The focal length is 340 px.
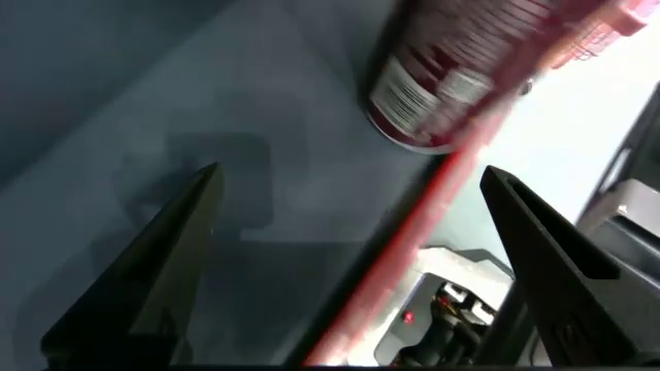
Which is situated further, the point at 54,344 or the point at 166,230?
the point at 166,230

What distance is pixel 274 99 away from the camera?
174 millimetres

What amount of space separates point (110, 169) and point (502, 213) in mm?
165

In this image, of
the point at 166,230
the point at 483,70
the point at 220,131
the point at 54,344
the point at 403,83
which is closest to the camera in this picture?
the point at 54,344

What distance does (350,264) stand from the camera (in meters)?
0.15

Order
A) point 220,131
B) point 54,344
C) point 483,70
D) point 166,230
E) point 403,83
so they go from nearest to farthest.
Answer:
point 54,344
point 166,230
point 483,70
point 403,83
point 220,131

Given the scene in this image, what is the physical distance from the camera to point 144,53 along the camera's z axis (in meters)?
0.17

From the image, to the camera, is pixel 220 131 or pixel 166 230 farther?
pixel 220 131

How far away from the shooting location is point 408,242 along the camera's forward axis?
170mm

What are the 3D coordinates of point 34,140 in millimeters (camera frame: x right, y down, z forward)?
(-135, -25, 155)

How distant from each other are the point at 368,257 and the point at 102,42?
0.17 metres

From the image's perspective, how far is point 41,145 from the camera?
0.15m

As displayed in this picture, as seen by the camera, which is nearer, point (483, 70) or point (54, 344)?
point (54, 344)

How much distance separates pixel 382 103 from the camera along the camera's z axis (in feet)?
0.52

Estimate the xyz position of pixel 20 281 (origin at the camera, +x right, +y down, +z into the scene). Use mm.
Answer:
(-126, 36, 138)

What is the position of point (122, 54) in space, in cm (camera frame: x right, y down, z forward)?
(-10.5, -7.2, 17.1)

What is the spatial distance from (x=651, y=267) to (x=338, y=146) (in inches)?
15.50

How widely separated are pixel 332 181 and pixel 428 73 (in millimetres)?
65

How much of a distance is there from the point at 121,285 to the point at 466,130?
147 millimetres

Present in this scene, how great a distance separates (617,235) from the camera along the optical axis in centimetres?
36.4

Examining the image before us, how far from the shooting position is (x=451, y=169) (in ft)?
0.58

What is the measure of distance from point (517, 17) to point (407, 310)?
2.906 feet

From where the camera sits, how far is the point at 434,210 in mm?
178
